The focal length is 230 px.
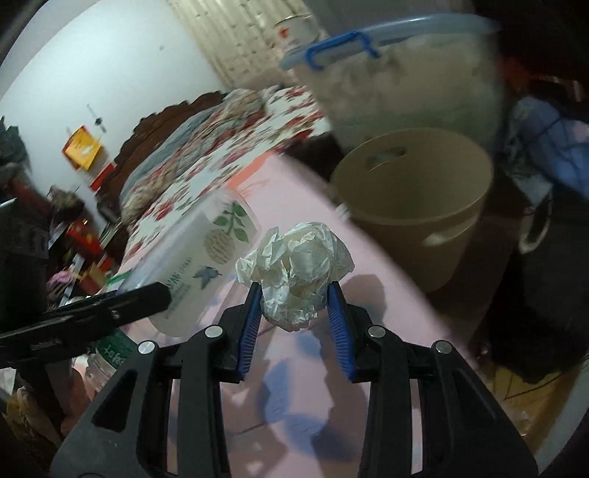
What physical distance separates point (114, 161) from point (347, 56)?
2428 millimetres

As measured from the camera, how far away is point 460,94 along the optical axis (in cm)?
21.7

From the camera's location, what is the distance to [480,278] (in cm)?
29.8

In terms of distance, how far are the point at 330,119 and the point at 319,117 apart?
288 mm

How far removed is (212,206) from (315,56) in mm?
358

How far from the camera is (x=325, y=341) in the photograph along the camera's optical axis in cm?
14.5

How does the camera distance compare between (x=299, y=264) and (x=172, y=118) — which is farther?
(x=172, y=118)

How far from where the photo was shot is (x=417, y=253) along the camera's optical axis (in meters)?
0.23

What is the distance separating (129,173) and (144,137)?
1.300 ft

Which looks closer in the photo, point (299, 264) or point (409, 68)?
point (299, 264)

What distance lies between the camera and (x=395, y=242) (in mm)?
228

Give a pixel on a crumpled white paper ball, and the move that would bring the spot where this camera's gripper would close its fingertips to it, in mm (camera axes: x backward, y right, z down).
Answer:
(295,267), offset (23, -1, -22)

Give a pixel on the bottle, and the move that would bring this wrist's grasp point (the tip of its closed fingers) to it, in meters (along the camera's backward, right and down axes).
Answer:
[195, 261], offset (-0.023, -0.072, -0.019)

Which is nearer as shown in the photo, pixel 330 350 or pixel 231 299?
pixel 330 350

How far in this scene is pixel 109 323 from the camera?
90mm

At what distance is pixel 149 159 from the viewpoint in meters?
1.69

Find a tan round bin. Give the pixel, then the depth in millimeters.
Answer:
(416, 199), 348 millimeters

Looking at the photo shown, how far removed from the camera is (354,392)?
0.363ft

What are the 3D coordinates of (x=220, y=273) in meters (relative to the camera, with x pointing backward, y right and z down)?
(-0.164, -0.056, 0.027)

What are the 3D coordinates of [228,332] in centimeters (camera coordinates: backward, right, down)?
(-7.8, -2.5, 3.6)
